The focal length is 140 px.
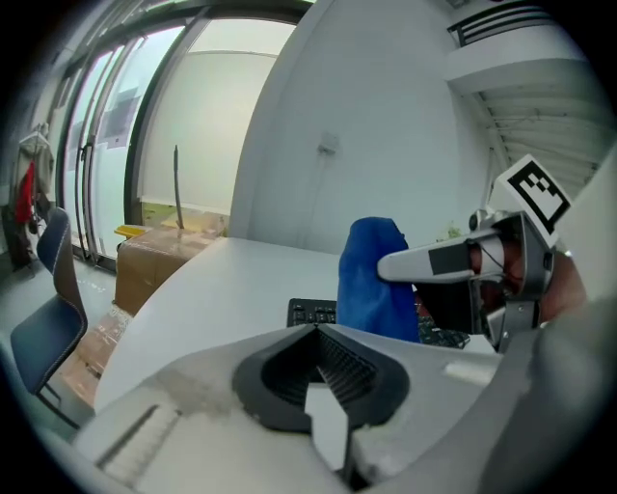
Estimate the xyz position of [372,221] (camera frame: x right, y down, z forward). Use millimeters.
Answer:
(60, -28, 136)

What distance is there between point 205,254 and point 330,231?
0.577m

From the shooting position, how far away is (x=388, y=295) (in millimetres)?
114

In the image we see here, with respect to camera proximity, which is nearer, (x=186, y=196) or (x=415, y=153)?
(x=415, y=153)

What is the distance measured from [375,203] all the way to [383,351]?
831mm

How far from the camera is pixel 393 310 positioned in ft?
0.359

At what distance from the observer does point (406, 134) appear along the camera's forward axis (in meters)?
0.636

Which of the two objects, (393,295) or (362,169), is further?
(362,169)

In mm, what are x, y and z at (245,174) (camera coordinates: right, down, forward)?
(-288, -327, 554)

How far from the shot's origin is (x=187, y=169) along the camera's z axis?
2.375ft

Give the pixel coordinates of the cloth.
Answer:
[375,281]

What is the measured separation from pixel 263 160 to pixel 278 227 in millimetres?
314

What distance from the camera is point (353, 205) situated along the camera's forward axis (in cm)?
73.9

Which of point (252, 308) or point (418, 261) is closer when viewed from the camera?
point (418, 261)

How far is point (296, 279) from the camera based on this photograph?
0.380 meters

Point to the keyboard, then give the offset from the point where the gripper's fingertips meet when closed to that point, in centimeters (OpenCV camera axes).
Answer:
[311,312], offset (-0.8, 5.3, 12.6)

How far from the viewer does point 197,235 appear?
569mm

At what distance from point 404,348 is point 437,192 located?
1.250 m

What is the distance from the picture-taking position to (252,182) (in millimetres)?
577
